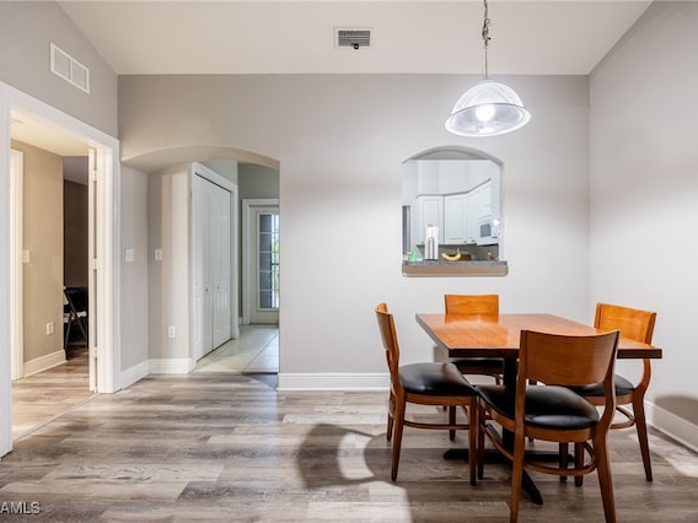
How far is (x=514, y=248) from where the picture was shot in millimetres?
3244

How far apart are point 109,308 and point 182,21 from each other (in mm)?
2384

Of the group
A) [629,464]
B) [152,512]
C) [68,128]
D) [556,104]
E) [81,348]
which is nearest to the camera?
[152,512]

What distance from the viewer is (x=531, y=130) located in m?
3.22

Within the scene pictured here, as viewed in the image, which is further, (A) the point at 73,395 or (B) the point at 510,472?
(A) the point at 73,395

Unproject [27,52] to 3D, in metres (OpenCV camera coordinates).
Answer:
(-2.06, -1.34, 2.33)

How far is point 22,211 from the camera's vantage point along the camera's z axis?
3.65 m

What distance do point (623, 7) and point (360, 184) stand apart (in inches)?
87.9

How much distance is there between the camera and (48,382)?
3.42 m

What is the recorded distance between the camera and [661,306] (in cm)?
243

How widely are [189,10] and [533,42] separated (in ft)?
8.65

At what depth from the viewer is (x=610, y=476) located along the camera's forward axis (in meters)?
1.47

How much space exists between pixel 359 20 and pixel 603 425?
2906 millimetres

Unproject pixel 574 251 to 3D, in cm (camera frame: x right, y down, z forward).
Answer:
(200, -9, 323)

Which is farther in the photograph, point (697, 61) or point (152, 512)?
point (697, 61)

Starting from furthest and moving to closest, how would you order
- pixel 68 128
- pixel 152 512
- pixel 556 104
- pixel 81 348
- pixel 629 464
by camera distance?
pixel 81 348 → pixel 556 104 → pixel 68 128 → pixel 629 464 → pixel 152 512

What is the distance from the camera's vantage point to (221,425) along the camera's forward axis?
2.52 m

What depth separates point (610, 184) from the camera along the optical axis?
295 centimetres

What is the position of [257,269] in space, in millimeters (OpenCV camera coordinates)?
(-1701, 150, 6766)

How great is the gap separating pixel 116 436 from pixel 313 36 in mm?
3186

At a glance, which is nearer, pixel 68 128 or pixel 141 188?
pixel 68 128

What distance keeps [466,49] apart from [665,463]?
122 inches

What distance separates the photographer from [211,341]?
4.51 m
